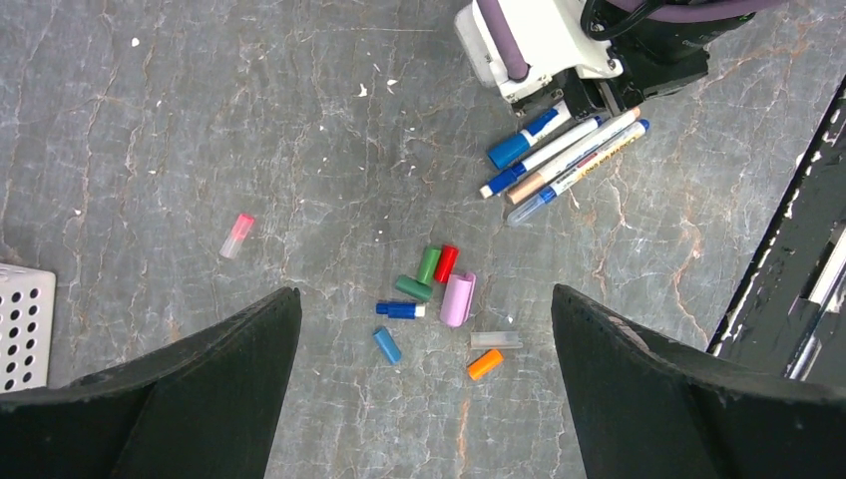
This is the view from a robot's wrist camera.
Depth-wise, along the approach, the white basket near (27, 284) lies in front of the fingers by 0.12 m.
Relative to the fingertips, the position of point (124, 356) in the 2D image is lower.
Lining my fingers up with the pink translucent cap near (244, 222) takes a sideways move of 0.15 m to the left.
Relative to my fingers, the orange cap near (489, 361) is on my right.
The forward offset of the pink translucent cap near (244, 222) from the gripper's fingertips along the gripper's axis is 0.16 m.
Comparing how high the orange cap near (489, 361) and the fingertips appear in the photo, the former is lower.
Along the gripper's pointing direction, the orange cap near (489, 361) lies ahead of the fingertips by 0.07 m.
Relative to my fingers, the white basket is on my left.
